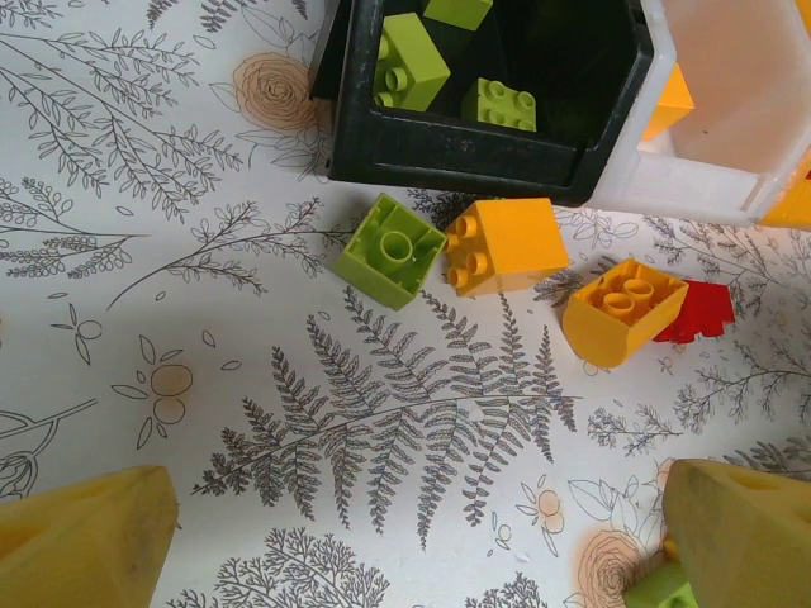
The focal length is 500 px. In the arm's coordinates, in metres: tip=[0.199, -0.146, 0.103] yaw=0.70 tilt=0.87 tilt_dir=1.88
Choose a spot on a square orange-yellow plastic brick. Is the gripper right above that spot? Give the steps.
Square orange-yellow plastic brick: pixel (504, 246)
Where the gripper would land: (311, 481)
Offset right in the image ≈ 0.065 m
Offset up in the image ≈ 0.086 m
Image right, in the arm's axes = (cos(yaw), sin(yaw)) = (cos(0.70), sin(0.70)) = (0.765, 0.644)
Image up, in the arm's axes = (-sin(yaw), cos(yaw)) = (-0.644, 0.765)
Move = offset right × image right + offset up × image up = 0.065 × (0.765, 0.644) + 0.086 × (-0.644, 0.765) = (-0.006, 0.108) m
New position = tip + move = (0.199, -0.146) + (-0.006, 0.108) = (0.193, -0.038) m
Length of the move = √((-0.006)² + 0.108²) = 0.108 m
Lined up (within 0.02 m)? 0.108 ≥ 0.02, so no
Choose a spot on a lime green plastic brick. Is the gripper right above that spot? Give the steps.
Lime green plastic brick: pixel (387, 260)
Where the gripper would land: (311, 481)
Offset right in the image ≈ 0.020 m
Offset up in the image ≈ 0.078 m
Image right, in the arm's axes = (cos(yaw), sin(yaw)) = (cos(0.70), sin(0.70)) = (0.765, 0.644)
Image up, in the arm's axes = (-sin(yaw), cos(yaw)) = (-0.644, 0.765)
Move = offset right × image right + offset up × image up = 0.020 × (0.765, 0.644) + 0.078 × (-0.644, 0.765) = (-0.035, 0.073) m
New position = tip + move = (0.199, -0.146) + (-0.035, 0.073) = (0.164, -0.073) m
Length of the move = √((-0.035)² + 0.073²) = 0.081 m
Lined up (within 0.02 m)? 0.081 ≥ 0.02, so no
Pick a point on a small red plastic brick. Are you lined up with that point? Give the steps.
Small red plastic brick: pixel (707, 309)
Where the gripper would land: (311, 481)
Offset right in the image ≈ 0.178 m
Offset up in the image ≈ 0.073 m
Image right, in the arm's axes = (cos(yaw), sin(yaw)) = (cos(0.70), sin(0.70)) = (0.765, 0.644)
Image up, in the arm's axes = (-sin(yaw), cos(yaw)) = (-0.644, 0.765)
Move = offset right × image right + offset up × image up = 0.178 × (0.765, 0.644) + 0.073 × (-0.644, 0.765) = (0.089, 0.170) m
New position = tip + move = (0.199, -0.146) + (0.089, 0.170) = (0.288, 0.024) m
Length of the move = √(0.089² + 0.170²) = 0.192 m
Lined up (within 0.02 m)? 0.192 ≥ 0.02, so no
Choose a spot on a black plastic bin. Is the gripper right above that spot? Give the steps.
Black plastic bin: pixel (581, 53)
Where the gripper would land: (311, 481)
Offset right in the image ≈ 0.098 m
Offset up in the image ≈ 0.175 m
Image right, in the arm's axes = (cos(yaw), sin(yaw)) = (cos(0.70), sin(0.70)) = (0.765, 0.644)
Image up, in the arm's axes = (-sin(yaw), cos(yaw)) = (-0.644, 0.765)
Move = offset right × image right + offset up × image up = 0.098 × (0.765, 0.644) + 0.175 × (-0.644, 0.765) = (-0.038, 0.197) m
New position = tip + move = (0.199, -0.146) + (-0.038, 0.197) = (0.161, 0.051) m
Length of the move = √((-0.038)² + 0.197²) = 0.201 m
Lined up (within 0.02 m)? 0.201 ≥ 0.02, so no
